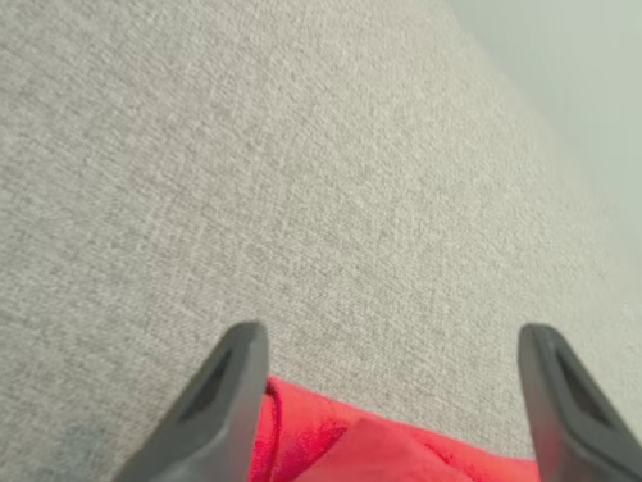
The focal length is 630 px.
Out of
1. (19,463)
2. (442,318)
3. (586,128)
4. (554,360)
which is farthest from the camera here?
(586,128)

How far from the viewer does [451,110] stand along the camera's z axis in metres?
0.29

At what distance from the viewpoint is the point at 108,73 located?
6.24 inches

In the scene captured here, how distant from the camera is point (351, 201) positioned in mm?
204

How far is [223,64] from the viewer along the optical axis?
0.19 meters

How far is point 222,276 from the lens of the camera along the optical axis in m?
0.16

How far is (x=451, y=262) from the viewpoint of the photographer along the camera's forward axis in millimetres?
234

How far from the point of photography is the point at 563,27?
2.199ft

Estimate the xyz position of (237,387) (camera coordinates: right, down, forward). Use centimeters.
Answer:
(-1.2, 2.1, 8.7)

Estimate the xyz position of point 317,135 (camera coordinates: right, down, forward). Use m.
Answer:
(-0.001, -0.033, 0.205)

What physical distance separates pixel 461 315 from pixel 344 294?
61mm

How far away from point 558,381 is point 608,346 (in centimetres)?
26.1

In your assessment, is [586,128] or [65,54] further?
[586,128]

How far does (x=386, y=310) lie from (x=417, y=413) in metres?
0.03

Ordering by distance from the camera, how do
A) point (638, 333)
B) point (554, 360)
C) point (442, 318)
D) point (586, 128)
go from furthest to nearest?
point (586, 128) > point (638, 333) > point (442, 318) > point (554, 360)

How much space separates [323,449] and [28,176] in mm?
83

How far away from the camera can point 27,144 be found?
5.43 inches

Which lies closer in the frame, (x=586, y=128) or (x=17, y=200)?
(x=17, y=200)

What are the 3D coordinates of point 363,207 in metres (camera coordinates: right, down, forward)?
(0.014, -0.011, 0.208)

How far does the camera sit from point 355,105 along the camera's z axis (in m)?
0.23

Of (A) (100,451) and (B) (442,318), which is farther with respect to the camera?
(B) (442,318)

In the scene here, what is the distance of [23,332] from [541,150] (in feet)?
1.08
